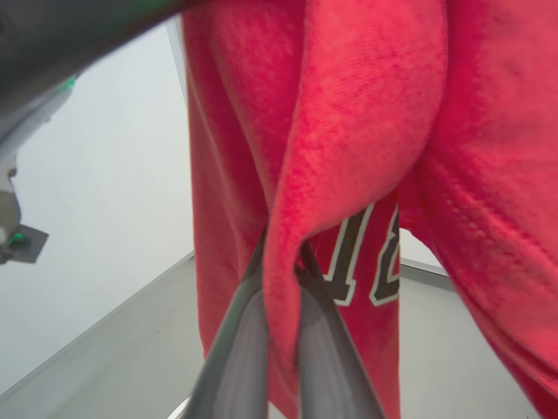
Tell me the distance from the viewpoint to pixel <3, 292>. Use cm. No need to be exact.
47 centimetres
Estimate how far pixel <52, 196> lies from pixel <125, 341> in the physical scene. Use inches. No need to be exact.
15 inches
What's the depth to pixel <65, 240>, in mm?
538 millimetres
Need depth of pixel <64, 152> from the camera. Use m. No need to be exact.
0.51 metres
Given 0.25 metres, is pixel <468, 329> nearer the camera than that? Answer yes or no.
no
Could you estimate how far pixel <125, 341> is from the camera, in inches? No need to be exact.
27 inches
